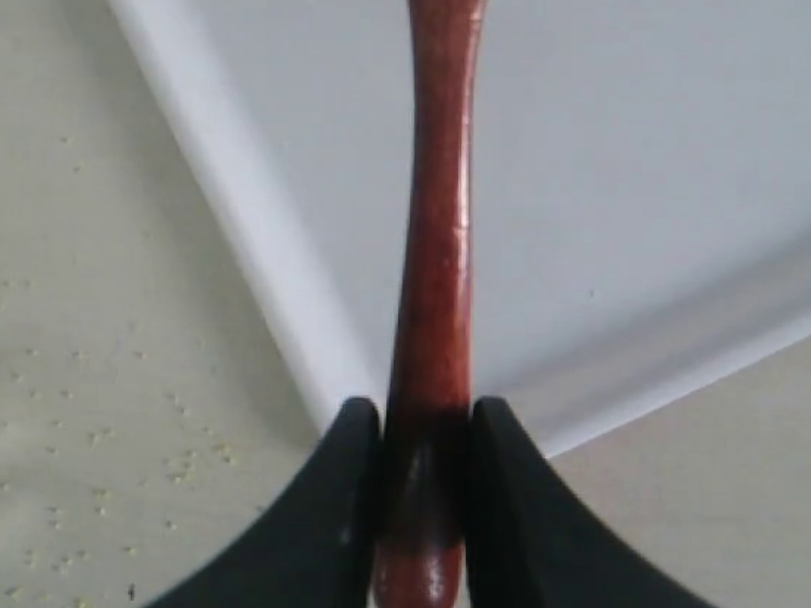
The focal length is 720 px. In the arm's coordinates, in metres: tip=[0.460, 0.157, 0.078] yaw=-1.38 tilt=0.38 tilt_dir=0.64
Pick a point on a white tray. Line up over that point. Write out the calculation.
White tray: at (686, 190)
Going straight down, the gripper lands at: (424, 450)
Gap right in the picture ≈ 0.057 m
Gap up in the picture ≈ 0.050 m
Picture right, in the arm's axes = (cos(yaw), sin(yaw)) = (cos(-1.38), sin(-1.38)) = (0.190, -0.982)
Picture up, in the arm's axes = (-sin(yaw), cos(yaw)) = (0.982, 0.190)
Move = gap right · picture right + gap up · picture up = 0.057 · (0.190, -0.982) + 0.050 · (0.982, 0.190) = (0.060, -0.046) m
Goal = tip + move = (0.460, 0.157) + (0.060, -0.046) = (0.520, 0.111) m
Length of the move = √(0.060² + (-0.046)²) = 0.076 m
Already lined up (within 0.02 m)? 0.076 ≥ 0.02, so no
